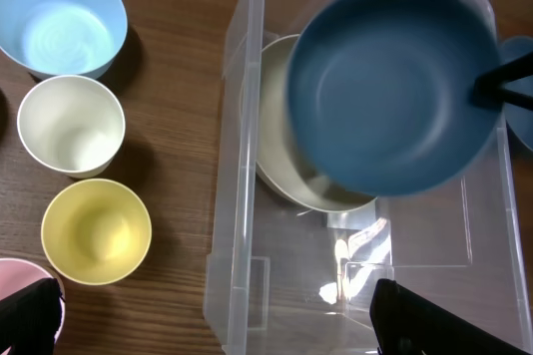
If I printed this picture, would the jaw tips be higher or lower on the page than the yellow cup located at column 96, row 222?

Lower.

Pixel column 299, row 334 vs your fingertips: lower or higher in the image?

Lower.

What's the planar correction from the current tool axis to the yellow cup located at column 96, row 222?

116 mm to the left, 100 mm down.

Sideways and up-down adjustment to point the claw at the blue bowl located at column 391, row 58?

173 mm to the right, 40 mm up.

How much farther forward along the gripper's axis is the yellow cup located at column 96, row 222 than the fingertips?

188 mm.

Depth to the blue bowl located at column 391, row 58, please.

322 mm.

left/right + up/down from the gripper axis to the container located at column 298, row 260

91 mm to the right, 171 mm down.

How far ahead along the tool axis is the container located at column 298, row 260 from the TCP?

219 mm.

